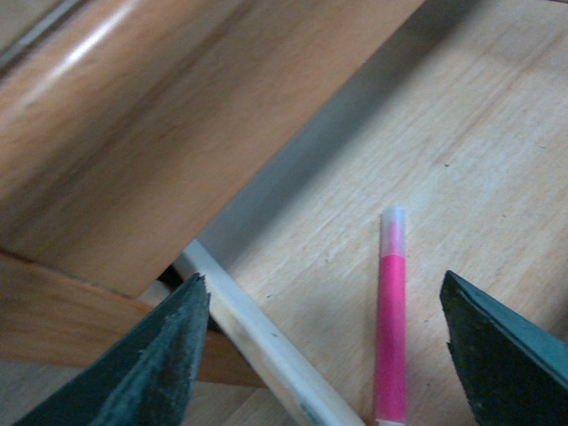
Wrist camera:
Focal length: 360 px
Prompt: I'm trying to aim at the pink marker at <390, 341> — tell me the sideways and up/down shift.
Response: 5.2 centimeters right, then 9.7 centimeters down

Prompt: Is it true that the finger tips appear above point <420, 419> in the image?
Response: yes

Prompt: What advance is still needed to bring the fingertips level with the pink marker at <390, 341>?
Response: 6.2 centimeters

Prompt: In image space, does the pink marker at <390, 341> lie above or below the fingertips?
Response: below

